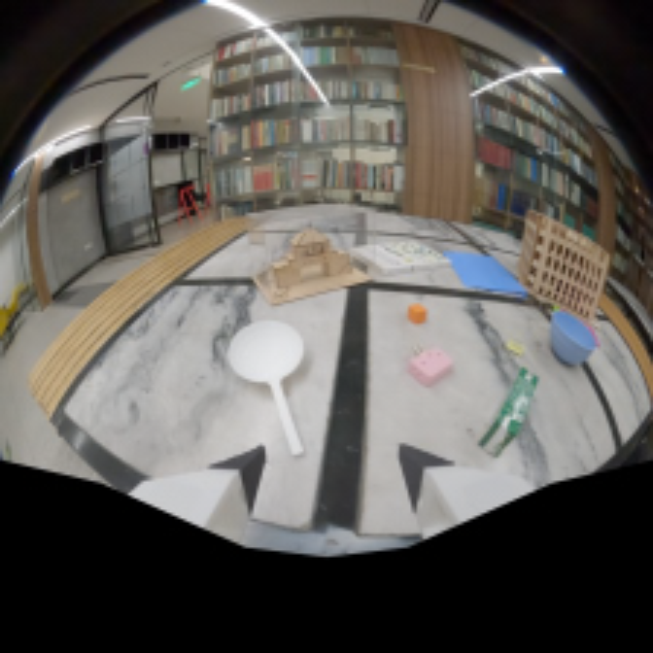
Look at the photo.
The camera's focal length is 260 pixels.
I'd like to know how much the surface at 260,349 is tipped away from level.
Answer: 18°
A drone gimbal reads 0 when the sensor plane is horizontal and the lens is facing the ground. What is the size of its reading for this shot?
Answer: 56°
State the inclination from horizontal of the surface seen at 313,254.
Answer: 90°
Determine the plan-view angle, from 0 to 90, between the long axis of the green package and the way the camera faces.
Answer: 53°
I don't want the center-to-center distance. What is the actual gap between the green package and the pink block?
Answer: 11 cm
